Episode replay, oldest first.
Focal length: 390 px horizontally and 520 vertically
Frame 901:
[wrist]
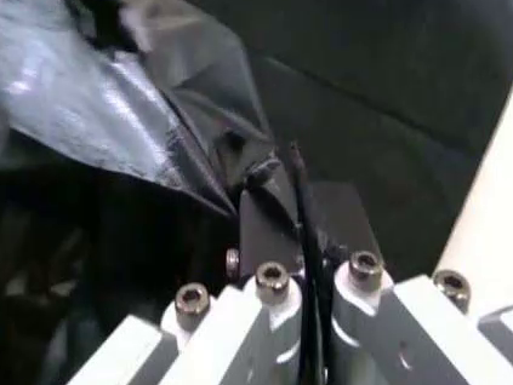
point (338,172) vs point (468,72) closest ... point (468,72)
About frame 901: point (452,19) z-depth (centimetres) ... 32
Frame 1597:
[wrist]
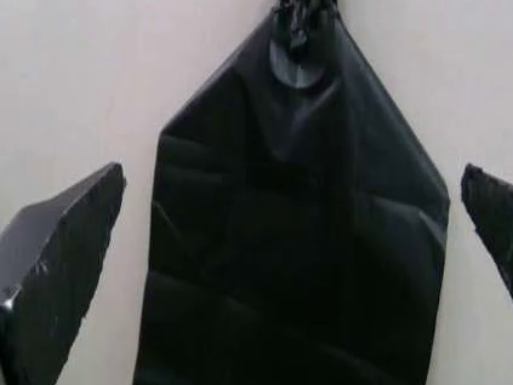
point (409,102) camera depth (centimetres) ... 36
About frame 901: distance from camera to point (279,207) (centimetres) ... 12
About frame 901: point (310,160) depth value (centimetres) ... 40
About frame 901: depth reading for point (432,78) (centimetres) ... 33
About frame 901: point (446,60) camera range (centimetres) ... 33
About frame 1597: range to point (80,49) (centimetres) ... 51
